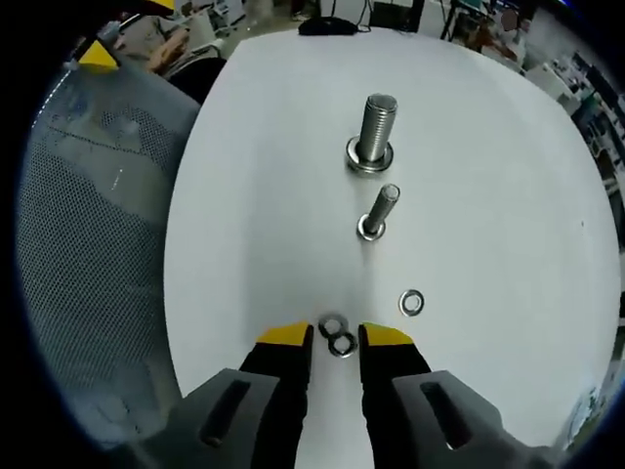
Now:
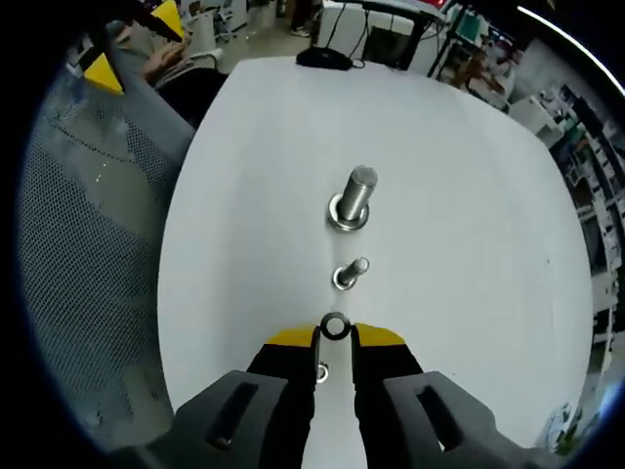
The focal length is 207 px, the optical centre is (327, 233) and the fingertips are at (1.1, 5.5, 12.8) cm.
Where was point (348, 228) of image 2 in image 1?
[371, 169]
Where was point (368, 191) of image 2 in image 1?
[389, 119]
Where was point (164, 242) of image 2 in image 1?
[170, 216]
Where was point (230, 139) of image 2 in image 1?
[237, 104]
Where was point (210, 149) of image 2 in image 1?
[217, 118]
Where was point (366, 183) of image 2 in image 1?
[386, 108]
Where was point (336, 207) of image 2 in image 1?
[355, 149]
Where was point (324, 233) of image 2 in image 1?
[344, 179]
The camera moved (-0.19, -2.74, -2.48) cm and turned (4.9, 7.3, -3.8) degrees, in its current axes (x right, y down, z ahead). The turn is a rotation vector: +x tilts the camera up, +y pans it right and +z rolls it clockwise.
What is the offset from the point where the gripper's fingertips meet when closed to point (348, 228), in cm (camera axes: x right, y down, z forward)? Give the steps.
In image 1: (371, 169)
Lens distortion: small
Without the rotation = (371, 169) rotated by (-4.9, -7.3, 3.8) degrees = (347, 191)
Parallax in y = 191 − 228 = -37 px
Pixels from centre = 191 − 233 = -42 px
Depth = (focal length × move down − pixels from centre × move ahead) / parallax = (207 × (-2.74) − (-42) × (-2.48)) / (-37) = (-567.18 − 104.16) / (-37) = -671.34 / (-37) = 18.1 cm
Right of the camera = (x − centre x) × depth / focal length = (348 − 327) × 18.1 / 207 = 1.8 cm
Down from the camera = (y − centre y) × depth / focal length = (228 − 233) × 18.1 / 207 = -0.4 cm
From the fingertips = (right, down, depth) − fingertips = (1.8, -0.4, 18.1) − (1.1, 5.5, 12.8) = (0.7, -5.9, 5.3) cm
If I closed now, would that point be between the fingertips? no
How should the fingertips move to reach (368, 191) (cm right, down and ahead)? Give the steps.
In image 1: (389, 119)
Lens distortion: too large to triangulate
Depth by eye ≈ 14.2 cm
Right of the camera = (x − centre x) × depth / focal length = (368 − 327) × 14.2 / 207 = 2.8 cm
Down from the camera = (y − centre y) × depth / focal length = (191 − 233) × 14.2 / 207 = -2.9 cm
From the fingertips = (right, down, depth) − fingertips = (2.8, -2.9, 14.2) − (1.1, 5.5, 12.8) = (1.7, -8.4, 1.4) cm
If I closed now, would that point be between the fingertips? no
